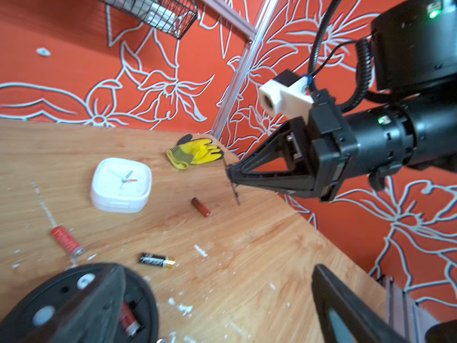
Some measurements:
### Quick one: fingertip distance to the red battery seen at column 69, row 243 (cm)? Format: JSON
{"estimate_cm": 25.2}

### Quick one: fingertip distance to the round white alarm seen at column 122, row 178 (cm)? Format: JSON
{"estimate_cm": 31.2}

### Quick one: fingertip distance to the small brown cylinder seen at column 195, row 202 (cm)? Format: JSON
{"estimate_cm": 33.1}

